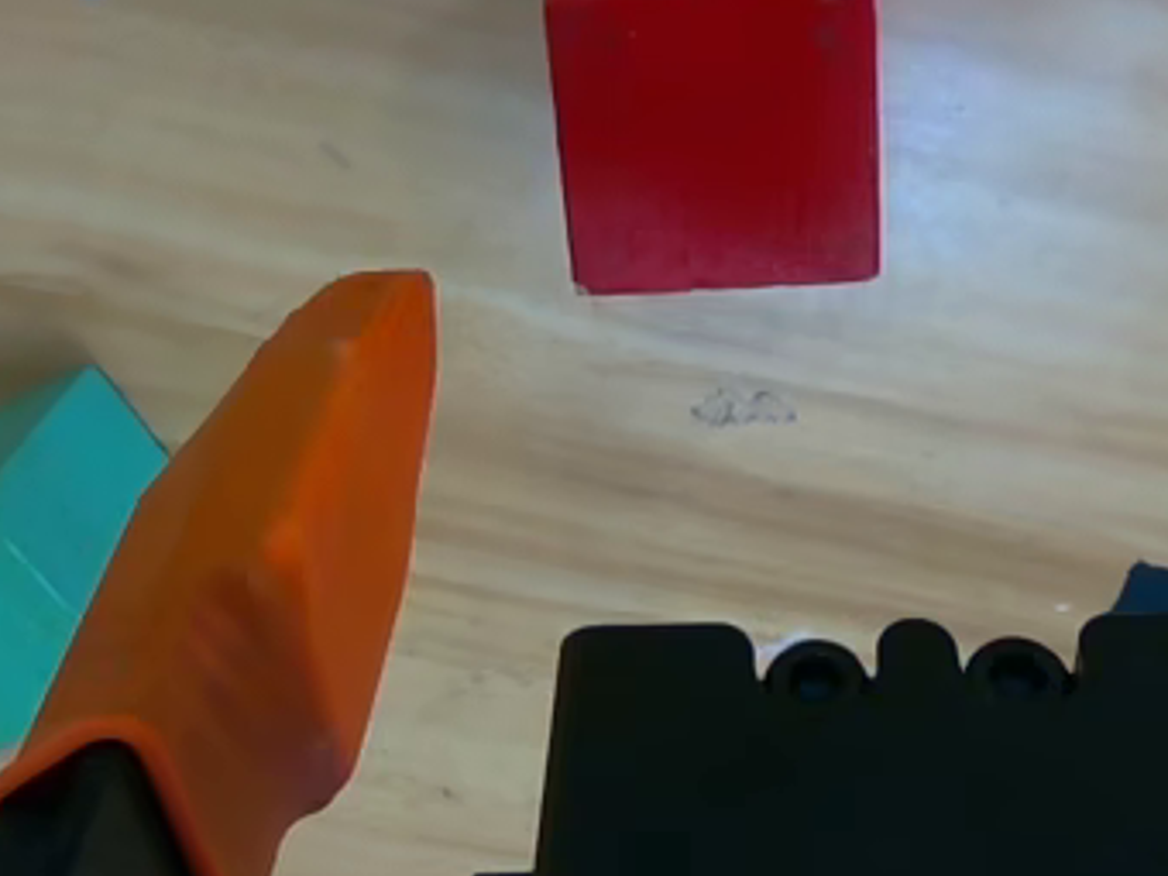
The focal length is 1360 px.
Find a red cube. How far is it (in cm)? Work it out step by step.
Position in the image: (712, 46)
Endpoints: (558, 114), (877, 97)
Apparent size = sqrt((877 - 558)^2 + (114 - 97)^2) = 319 px
Real size: about 3.9 cm
Depth = focal length * real size / apparent size = 1360 * 3.9 / 319 = 16.6 cm
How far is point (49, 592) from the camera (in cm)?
19.6
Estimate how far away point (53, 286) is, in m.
0.220
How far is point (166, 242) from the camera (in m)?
0.217
